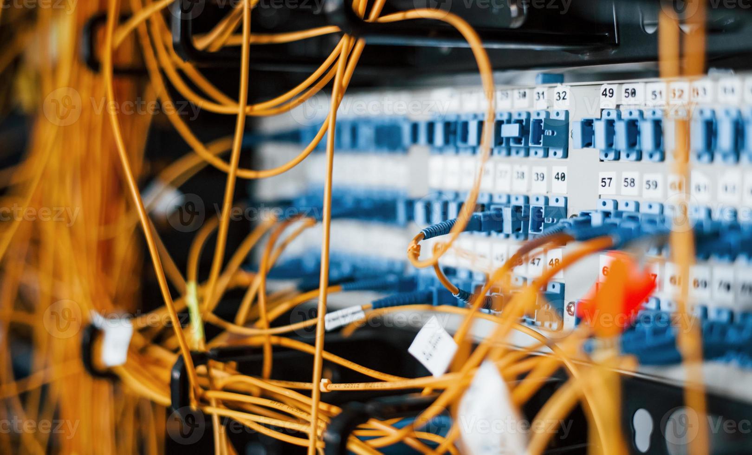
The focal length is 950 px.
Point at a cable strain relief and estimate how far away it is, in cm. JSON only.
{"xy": [402, 299], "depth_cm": 49.3}
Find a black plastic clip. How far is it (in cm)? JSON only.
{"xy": [367, 413], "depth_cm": 40.6}
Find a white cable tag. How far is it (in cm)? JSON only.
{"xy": [433, 347], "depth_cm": 45.0}
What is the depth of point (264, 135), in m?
0.667
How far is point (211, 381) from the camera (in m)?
0.496
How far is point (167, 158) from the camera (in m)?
0.691
